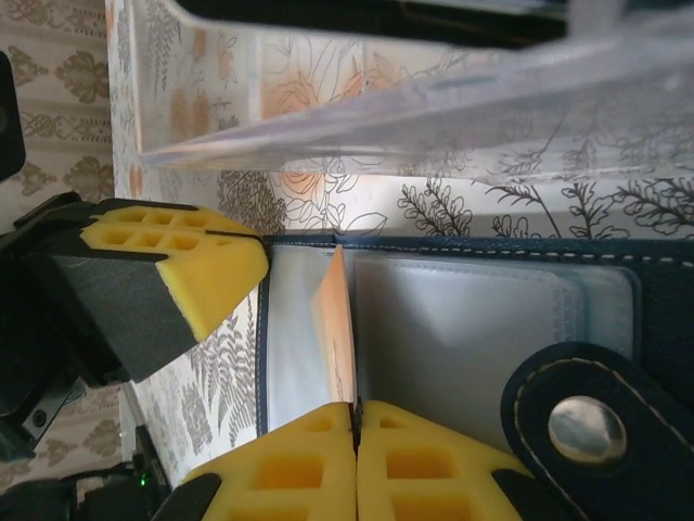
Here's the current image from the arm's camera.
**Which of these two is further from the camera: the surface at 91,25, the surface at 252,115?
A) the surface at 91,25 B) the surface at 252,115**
A

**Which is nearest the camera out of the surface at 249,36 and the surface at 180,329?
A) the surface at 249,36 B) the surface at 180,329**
B

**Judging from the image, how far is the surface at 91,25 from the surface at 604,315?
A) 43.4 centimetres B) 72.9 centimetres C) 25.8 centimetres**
B

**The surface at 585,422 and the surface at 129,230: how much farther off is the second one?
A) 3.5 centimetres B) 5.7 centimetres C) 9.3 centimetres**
C

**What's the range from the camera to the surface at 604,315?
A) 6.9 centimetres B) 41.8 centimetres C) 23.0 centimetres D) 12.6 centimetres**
A

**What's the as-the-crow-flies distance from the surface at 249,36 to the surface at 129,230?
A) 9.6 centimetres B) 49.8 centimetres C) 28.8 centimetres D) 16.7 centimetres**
A

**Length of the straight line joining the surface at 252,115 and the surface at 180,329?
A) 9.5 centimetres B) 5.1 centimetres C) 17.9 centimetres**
A

